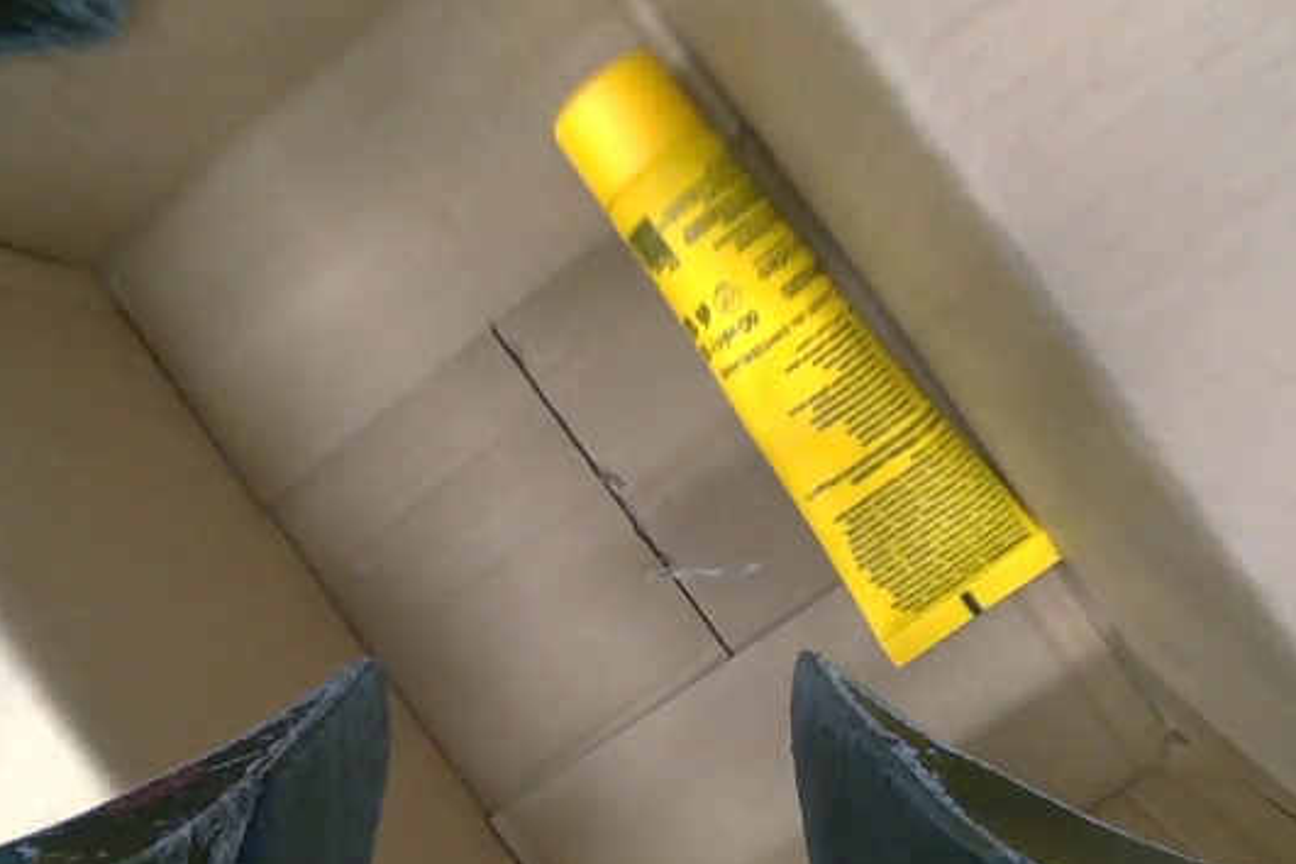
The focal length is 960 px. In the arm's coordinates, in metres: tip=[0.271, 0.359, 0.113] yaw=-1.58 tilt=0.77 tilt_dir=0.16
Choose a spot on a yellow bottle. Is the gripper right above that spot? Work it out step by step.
Yellow bottle: at (928, 543)
Where the gripper would land: (659, 588)
Error right in the image ~ 0.061 m
Error up in the image ~ 0.017 m
Image right, in the arm's axes = (cos(yaw), sin(yaw)) = (cos(-1.58), sin(-1.58)) = (-0.009, -1.000)
Image up, in the arm's axes = (-sin(yaw), cos(yaw)) = (1.000, -0.009)
Move = error right * image right + error up * image up = 0.061 * (-0.009, -1.000) + 0.017 * (1.000, -0.009) = (0.016, -0.061) m
Target = tip + move = (0.271, 0.359) + (0.016, -0.061) = (0.287, 0.298) m
Distance to move = sqrt(0.016**2 + (-0.061)**2) = 0.063 m
Lined up (within 0.02 m)? 0.063 >= 0.02, so no
